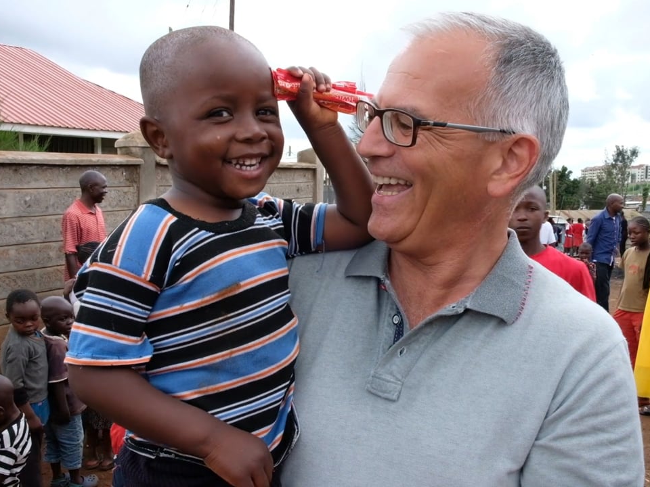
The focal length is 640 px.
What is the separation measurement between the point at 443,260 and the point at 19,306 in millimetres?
3577

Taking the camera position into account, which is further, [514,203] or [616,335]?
[514,203]

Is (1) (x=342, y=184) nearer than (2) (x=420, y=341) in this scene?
No

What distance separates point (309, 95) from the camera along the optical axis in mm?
1788

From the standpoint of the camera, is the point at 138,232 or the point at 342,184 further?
the point at 342,184

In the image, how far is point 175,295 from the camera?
59.6 inches

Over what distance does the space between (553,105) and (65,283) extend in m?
5.55

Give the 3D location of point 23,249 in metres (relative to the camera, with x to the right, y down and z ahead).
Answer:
(-2.80, 0.05, 6.02)

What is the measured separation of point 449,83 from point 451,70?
0.10 ft

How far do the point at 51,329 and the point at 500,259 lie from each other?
3.89 metres

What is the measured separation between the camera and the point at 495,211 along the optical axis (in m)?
1.68

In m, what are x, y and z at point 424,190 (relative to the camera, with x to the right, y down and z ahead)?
(0.25, -0.14, 1.61)

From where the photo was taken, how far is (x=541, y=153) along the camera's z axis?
1.67 m

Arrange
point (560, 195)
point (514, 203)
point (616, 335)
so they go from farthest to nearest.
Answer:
point (560, 195), point (514, 203), point (616, 335)

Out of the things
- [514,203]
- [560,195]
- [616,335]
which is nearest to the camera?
[616,335]

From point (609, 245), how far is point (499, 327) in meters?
9.56

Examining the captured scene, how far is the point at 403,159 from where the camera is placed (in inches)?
64.3

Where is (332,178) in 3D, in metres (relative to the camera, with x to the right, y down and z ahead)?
(0.02, -0.20, 1.90)

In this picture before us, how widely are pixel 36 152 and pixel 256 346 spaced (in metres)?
5.53

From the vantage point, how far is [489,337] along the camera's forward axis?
148 cm

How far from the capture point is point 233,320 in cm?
155

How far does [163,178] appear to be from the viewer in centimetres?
730

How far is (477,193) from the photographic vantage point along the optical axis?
1.62m
